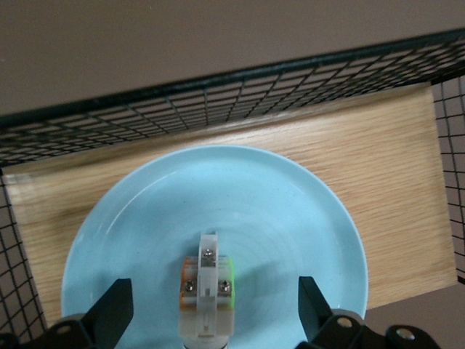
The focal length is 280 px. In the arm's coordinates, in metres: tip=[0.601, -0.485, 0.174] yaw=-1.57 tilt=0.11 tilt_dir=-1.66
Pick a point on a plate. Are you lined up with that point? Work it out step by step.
Plate: pixel (285, 228)
Going straight down, the gripper lands at: (217, 284)
Error right in the picture ≈ 0.047 m
Error up in the picture ≈ 0.025 m
Picture right, in the arm's axes = (cos(yaw), sin(yaw)) = (cos(-1.57), sin(-1.57)) = (0.001, -1.000)
Picture up, in the arm's axes = (-sin(yaw), cos(yaw)) = (1.000, 0.001)
Move = error right × picture right + error up × picture up = 0.047 × (0.001, -1.000) + 0.025 × (1.000, 0.001) = (0.025, -0.047) m
Goal = tip + move = (0.601, -0.485) + (0.025, -0.047) = (0.626, -0.532) m
Length of the move = √(0.025² + (-0.047)²) = 0.053 m
Lined up (within 0.02 m)? 0.053 ≥ 0.02, so no
